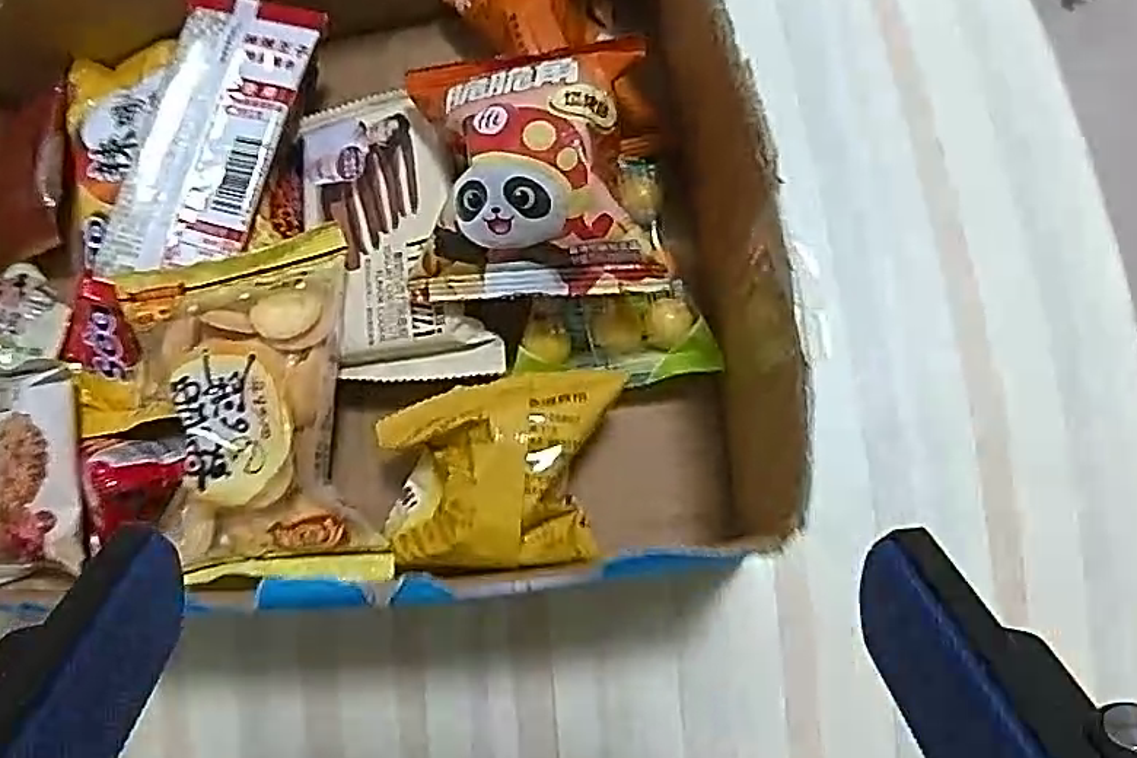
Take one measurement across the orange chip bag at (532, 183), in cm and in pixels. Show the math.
Real size ≈ 7.7 cm
Edges: (518, 58), (545, 293)
Size in the image = √((545 − 518)² + (293 − 58)²) = 237 px
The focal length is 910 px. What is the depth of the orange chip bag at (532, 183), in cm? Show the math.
Depth = focal length × real size / size in the image = 910 × 7.7 / 237 = 29.6 cm
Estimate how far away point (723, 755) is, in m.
0.275
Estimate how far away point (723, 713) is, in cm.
28.0
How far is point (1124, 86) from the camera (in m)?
1.054
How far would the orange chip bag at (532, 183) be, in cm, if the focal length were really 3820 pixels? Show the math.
Depth = focal length × real size / size in the image = 3820 × 7.7 / 237 = 124.1 cm
